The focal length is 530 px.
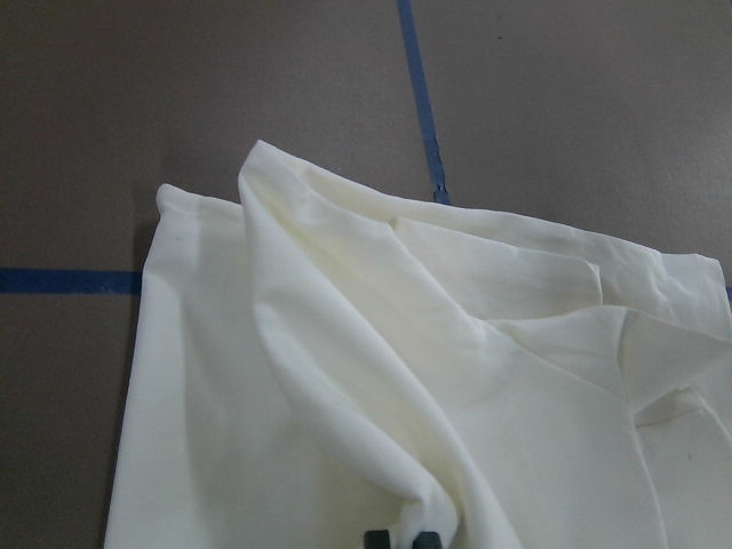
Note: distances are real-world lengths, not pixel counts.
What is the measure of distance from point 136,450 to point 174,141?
0.14 metres

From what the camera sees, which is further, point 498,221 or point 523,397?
point 498,221

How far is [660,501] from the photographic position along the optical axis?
0.881 feet

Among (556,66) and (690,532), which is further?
(556,66)

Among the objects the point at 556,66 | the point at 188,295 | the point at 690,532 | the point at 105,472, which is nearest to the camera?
the point at 105,472

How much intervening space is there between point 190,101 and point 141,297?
0.10 meters

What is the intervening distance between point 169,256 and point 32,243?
0.168 ft

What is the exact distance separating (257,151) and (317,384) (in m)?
0.10

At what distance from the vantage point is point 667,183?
38.7cm

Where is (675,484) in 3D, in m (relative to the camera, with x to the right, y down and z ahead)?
(0.162, 0.108, 0.277)

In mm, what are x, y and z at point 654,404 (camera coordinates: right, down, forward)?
(148, 65, 273)

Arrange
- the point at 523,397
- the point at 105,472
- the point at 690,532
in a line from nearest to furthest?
the point at 105,472, the point at 523,397, the point at 690,532

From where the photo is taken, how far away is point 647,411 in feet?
0.89

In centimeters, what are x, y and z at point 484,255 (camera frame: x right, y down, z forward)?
(6.0, -1.1, 27.0)

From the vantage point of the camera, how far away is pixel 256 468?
0.673ft

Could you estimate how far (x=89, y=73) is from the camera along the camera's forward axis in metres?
0.24

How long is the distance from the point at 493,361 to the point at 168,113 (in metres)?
0.19

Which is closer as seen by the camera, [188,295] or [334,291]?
[334,291]

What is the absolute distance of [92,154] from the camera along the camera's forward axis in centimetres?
22.9

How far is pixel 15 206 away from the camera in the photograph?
0.21m

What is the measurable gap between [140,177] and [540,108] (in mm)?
262

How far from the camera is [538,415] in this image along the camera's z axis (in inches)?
9.73

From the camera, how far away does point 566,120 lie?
14.46 inches
